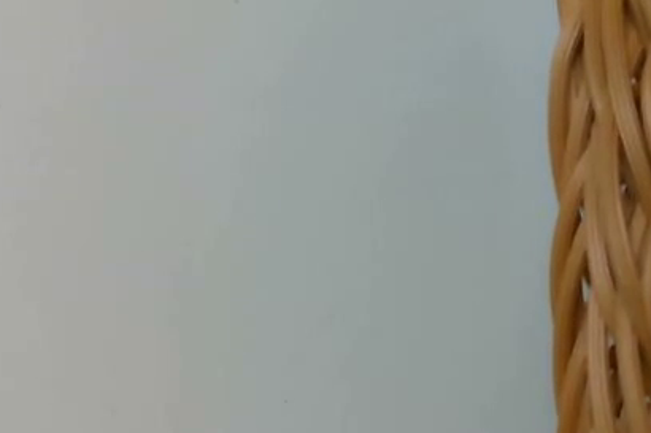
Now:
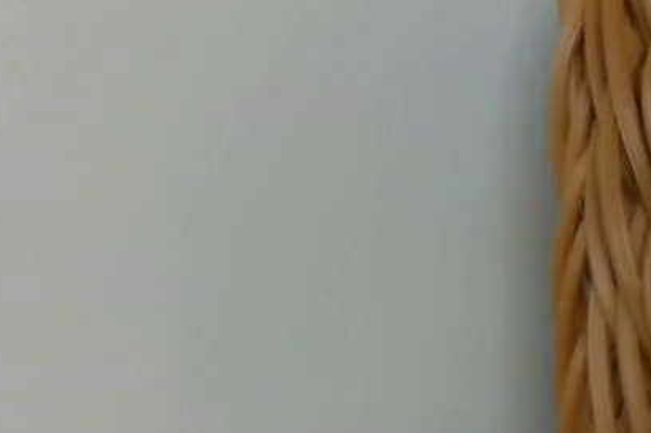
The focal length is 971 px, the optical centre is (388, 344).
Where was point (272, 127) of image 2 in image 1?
[138, 139]
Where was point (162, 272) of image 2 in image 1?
[58, 235]
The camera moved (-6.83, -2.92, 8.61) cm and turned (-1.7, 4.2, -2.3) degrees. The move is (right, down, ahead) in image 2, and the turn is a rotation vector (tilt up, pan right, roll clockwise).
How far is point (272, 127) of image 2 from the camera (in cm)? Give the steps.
Match in image 1: (138, 139)
Lens distortion: small
With the camera's turn undone = (138, 139) rotated by (1.7, -4.2, 2.3) degrees = (68, 92)
Parallax in x = 68 - 272 = -204 px
Pixels from centre = 68 - 388 = -320 px
Depth = (focal length · move right - pixels from centre · move ahead) / parallax = (971 · (-6.83) - (-320) · 8.61) / (-204) = (-6631.93 - (-2755.2)) / (-204) = -3876.73 / (-204) = 19.0 cm
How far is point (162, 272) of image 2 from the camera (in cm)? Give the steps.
Match in image 1: (58, 235)
Lens distortion: small
With the camera's turn undone = (58, 235) rotated by (1.7, -4.2, 2.3) degrees = (-20, 187)
Parallax in x = -20 - 162 = -182 px
Pixels from centre = -20 - 388 = -408 px
Depth = (focal length · move right - pixels from centre · move ahead) / parallax = (971 · (-6.83) - (-408) · 8.61) / (-182) = (-6631.93 - (-3512.88)) / (-182) = -3119.05 / (-182) = 17.1 cm
